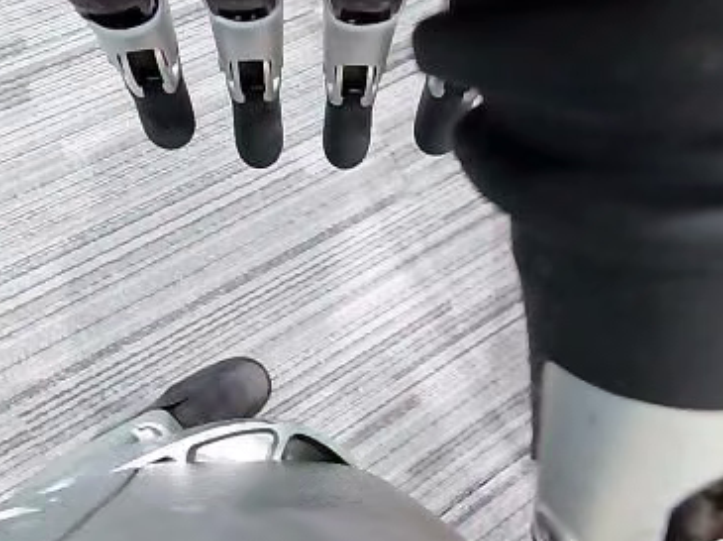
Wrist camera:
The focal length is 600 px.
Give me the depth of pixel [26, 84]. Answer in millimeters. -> 559
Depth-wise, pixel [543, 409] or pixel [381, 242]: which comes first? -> pixel [543, 409]
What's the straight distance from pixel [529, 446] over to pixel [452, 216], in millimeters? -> 259
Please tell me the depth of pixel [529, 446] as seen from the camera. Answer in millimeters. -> 646
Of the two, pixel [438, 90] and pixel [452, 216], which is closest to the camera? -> pixel [438, 90]
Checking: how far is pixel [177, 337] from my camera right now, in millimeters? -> 553
